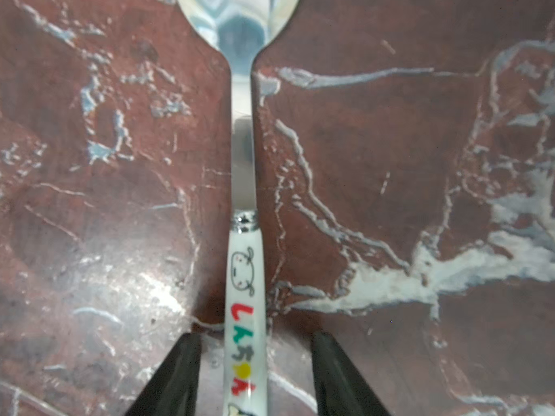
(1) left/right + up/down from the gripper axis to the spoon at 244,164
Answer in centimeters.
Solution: left: 0.4 / up: 5.7
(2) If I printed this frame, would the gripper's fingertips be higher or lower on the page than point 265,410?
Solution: higher
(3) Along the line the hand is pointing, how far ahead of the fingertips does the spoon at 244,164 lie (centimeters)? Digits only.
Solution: 1.7
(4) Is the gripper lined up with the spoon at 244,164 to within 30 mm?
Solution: nope
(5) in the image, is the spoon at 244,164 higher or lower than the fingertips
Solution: higher
